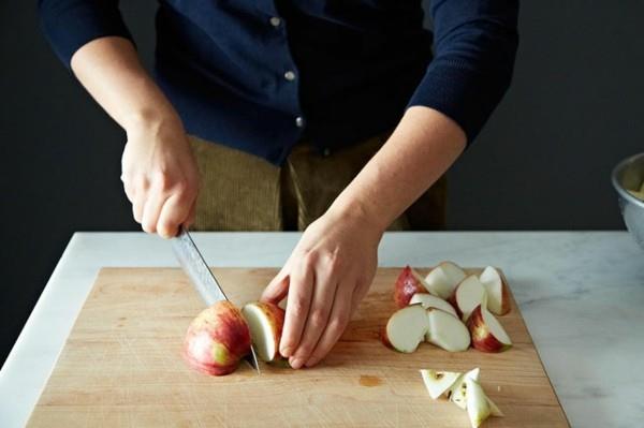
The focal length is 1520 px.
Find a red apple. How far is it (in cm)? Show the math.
Location: (217, 339)
Edges: (201, 371), (234, 306)
Apparent size = sqrt((234 - 201)^2 + (371 - 306)^2) = 73 px
Actual size: about 7.6 cm
Depth = focal length * actual size / apparent size = 1520 * 7.6 / 73 = 158.2 cm
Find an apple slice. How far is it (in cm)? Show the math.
Location: (265, 328)
Edges: (260, 303), (271, 360)
Apparent size = sqrt((271 - 260)^2 + (360 - 303)^2) = 58 px
Actual size: about 6.2 cm
Depth = focal length * actual size / apparent size = 1520 * 6.2 / 58 = 162.5 cm
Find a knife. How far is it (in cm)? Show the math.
Location: (203, 278)
Edges: (177, 235), (259, 372)
Apparent size = sqrt((259 - 177)^2 + (372 - 235)^2) = 160 px
Actual size: about 17.8 cm
Depth = focal length * actual size / apparent size = 1520 * 17.8 / 160 = 169.1 cm
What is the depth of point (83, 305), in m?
1.715
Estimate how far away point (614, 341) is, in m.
1.663
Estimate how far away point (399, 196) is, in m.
1.649
